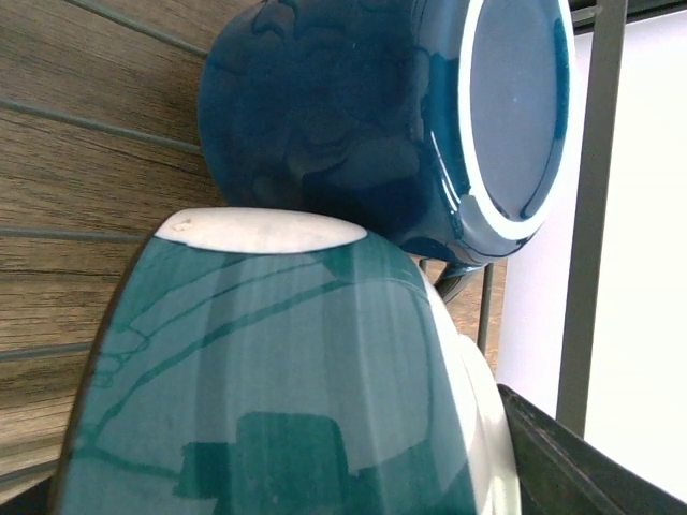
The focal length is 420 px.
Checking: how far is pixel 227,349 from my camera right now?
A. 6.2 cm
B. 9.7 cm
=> A
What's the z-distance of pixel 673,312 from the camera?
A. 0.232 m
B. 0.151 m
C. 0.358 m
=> C
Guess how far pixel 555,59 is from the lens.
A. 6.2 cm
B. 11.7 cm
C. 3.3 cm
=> B
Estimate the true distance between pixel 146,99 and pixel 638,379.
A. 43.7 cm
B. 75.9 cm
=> A
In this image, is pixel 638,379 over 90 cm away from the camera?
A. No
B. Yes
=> A
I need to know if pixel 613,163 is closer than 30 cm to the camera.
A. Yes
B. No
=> B
